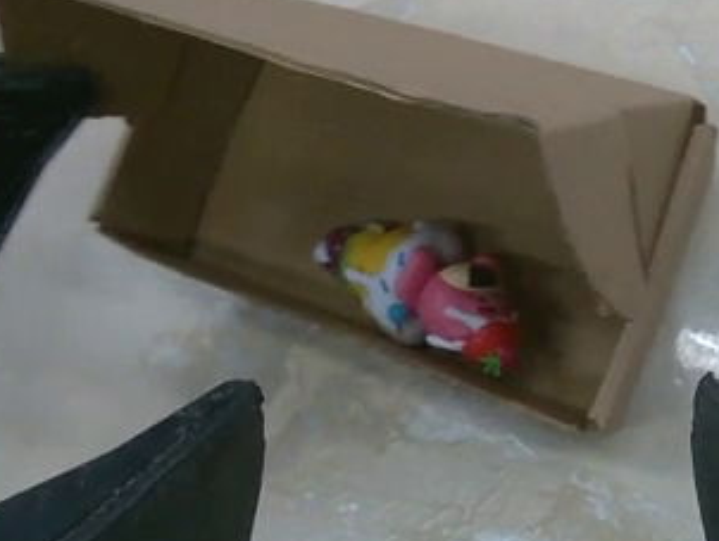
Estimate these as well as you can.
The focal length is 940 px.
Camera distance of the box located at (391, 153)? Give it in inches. 13.5
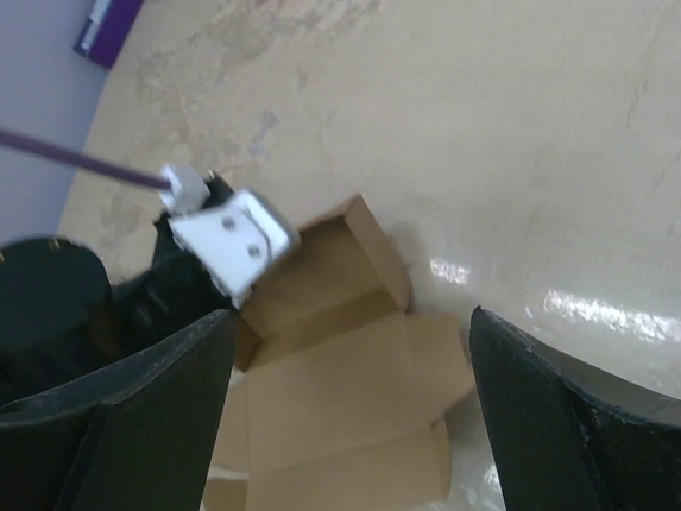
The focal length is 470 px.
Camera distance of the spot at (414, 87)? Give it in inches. 18.0
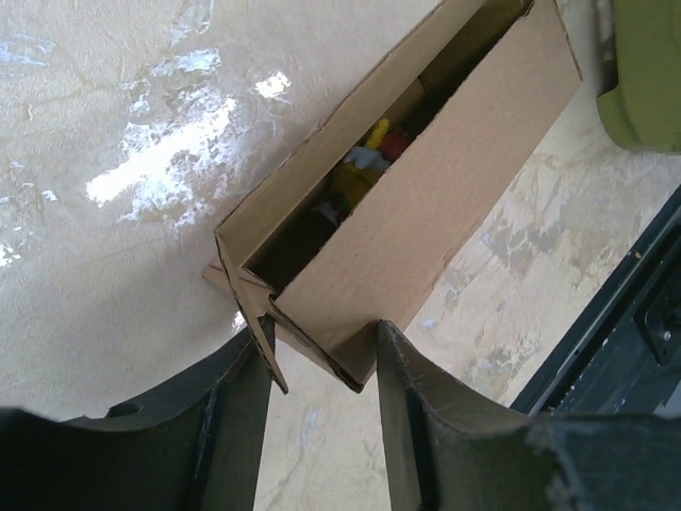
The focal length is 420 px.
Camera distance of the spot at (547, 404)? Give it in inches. 13.5
